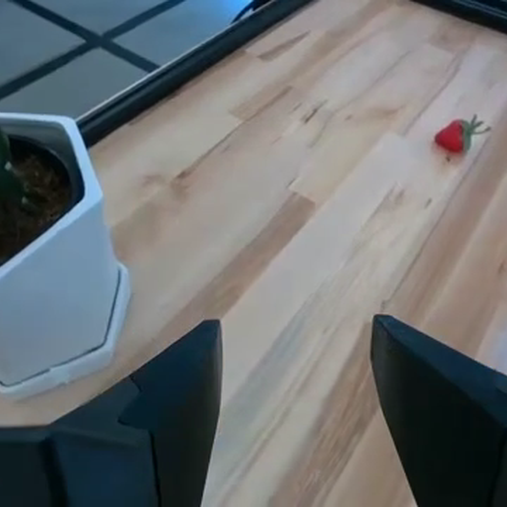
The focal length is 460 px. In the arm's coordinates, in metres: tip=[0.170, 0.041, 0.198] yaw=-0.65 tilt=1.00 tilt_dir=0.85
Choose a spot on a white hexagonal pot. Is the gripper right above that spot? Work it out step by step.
White hexagonal pot: at (24, 323)
Where the gripper would land: (231, 499)
Offset right in the image ≈ -0.119 m
Offset up in the image ≈ 0.065 m
Image right, in the arm's axes = (cos(yaw), sin(yaw)) = (cos(-0.65), sin(-0.65)) = (0.796, -0.605)
Image up, in the arm's axes = (-sin(yaw), cos(yaw)) = (0.605, 0.796)
Move = offset right × image right + offset up × image up = -0.119 × (0.796, -0.605) + 0.065 × (0.605, 0.796) = (-0.055, 0.124) m
Goal = tip + move = (0.170, 0.041) + (-0.055, 0.124) = (0.115, 0.165) m
Length of the move = √((-0.055)² + 0.124²) = 0.136 m
Lined up (within 0.02 m)? 0.136 ≥ 0.02, so no
